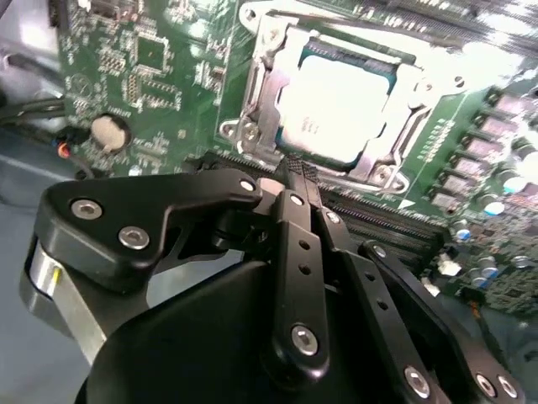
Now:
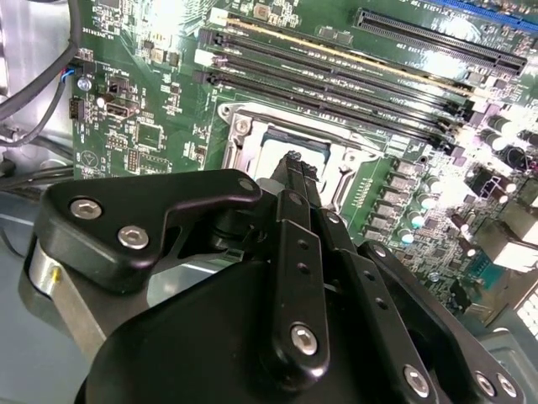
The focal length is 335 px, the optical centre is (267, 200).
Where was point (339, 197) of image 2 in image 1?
[402, 145]
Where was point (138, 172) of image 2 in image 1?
[140, 105]
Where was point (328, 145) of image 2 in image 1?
[394, 67]
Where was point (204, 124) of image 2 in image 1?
[222, 35]
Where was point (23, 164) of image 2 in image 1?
[13, 93]
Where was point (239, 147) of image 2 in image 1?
[269, 69]
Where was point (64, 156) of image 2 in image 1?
[55, 84]
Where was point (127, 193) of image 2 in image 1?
on the gripper
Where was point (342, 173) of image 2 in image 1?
[411, 111]
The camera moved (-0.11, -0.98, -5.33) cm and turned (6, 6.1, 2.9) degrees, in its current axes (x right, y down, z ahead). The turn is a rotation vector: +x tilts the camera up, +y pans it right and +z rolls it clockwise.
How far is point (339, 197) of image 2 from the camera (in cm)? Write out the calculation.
In image 1: (402, 145)
Lens distortion: small
Corrected for the turn = (402, 145) rotated by (-6, -6.1, -2.9) degrees = (359, 176)
Parallax in y = 176 - 197 = -21 px
Pixels from centre = 176 - 200 = -24 px
Depth = (focal length * move down - pixels from centre * move ahead) / parallax = (335 * (-0.98) - (-24) * (-5.33)) / (-21) = (-328.3 - 127.92) / (-21) = -456.22 / (-21) = 21.7 cm
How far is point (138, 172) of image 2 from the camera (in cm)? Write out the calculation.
In image 1: (140, 105)
Lens distortion: small
Corrected for the turn = (140, 105) rotated by (-6, -6.1, -2.9) degrees = (97, 146)
Parallax in x = 97 - 138 = -41 px
Pixels from centre = 97 - 267 = -170 px
Depth = (focal length * move right - pixels from centre * move ahead) / parallax = (335 * (-0.11) - (-170) * (-5.33)) / (-41) = (-36.85 - 906.1) / (-41) = -942.95 / (-41) = 23.0 cm
